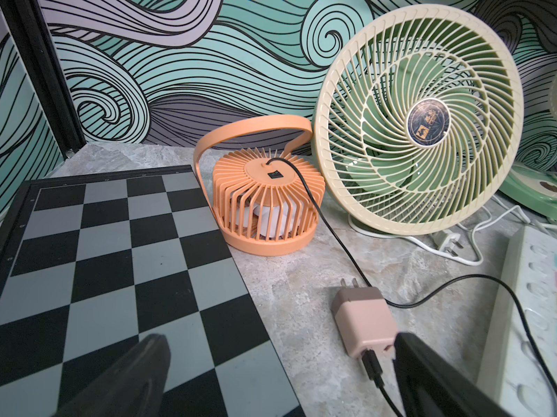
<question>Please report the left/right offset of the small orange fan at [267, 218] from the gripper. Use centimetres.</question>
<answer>1.3 cm to the left</answer>
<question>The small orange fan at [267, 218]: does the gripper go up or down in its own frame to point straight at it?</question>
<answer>down</answer>
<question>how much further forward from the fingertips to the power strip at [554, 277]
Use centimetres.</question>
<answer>~12.7 cm</answer>
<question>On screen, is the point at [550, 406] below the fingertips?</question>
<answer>yes</answer>
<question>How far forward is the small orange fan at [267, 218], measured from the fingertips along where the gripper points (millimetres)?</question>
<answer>~137 mm</answer>
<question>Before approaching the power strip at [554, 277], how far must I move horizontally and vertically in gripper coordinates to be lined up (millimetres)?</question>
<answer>289 mm to the right; 81 mm down</answer>
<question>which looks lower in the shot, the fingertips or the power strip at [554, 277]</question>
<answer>the fingertips</answer>
